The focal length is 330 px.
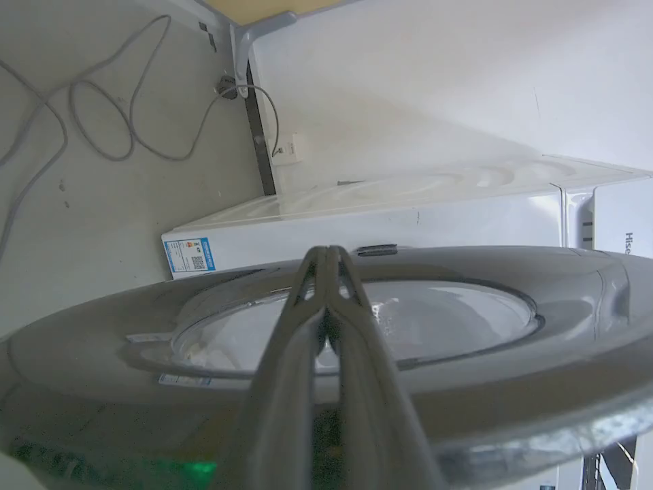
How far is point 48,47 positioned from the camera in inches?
19.95

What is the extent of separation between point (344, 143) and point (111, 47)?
0.63 metres

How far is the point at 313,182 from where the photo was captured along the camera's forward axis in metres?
1.09

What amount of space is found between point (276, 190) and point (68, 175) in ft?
2.14

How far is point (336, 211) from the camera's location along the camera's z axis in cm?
66.6

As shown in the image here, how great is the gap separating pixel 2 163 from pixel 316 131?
774 mm

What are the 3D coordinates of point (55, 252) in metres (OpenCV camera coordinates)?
(-0.419, 0.011, 0.509)

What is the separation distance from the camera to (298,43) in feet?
3.31

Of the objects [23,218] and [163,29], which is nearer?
[23,218]

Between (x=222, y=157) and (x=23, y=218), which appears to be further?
(x=222, y=157)

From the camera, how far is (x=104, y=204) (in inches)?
23.14

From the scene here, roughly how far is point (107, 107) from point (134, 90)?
0.261 feet

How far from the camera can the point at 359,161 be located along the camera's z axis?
102.7 centimetres

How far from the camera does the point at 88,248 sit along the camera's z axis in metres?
0.56

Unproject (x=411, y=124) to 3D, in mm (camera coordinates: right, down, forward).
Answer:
(247, -350, 953)

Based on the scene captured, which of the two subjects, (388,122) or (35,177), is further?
(388,122)

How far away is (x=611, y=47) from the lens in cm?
74.0

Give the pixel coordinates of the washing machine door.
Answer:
(579, 320)
